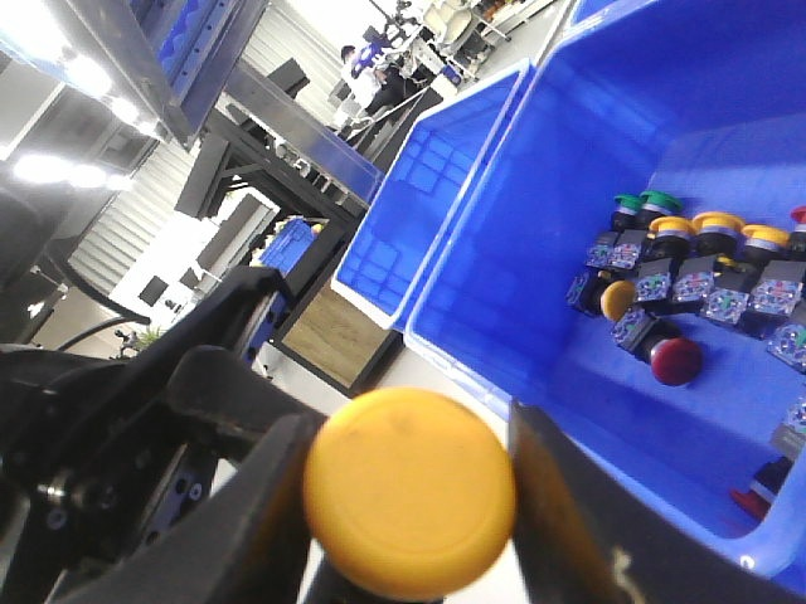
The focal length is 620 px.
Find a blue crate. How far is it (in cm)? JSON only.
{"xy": [451, 141], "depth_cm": 104.8}
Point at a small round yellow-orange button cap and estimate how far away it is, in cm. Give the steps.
Position in the image: (409, 483)
Edges: (346, 405), (471, 580)
Size in the image = √((471 − 346)² + (580 − 405)²) = 215 px
Actual size ≈ 3.4 cm
Distance from the camera = focal length × actual size ÷ size in the image = 620 × 3.4 ÷ 215 = 9.8 cm
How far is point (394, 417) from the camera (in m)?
0.104
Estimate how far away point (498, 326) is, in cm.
61.3
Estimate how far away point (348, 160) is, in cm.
109.2
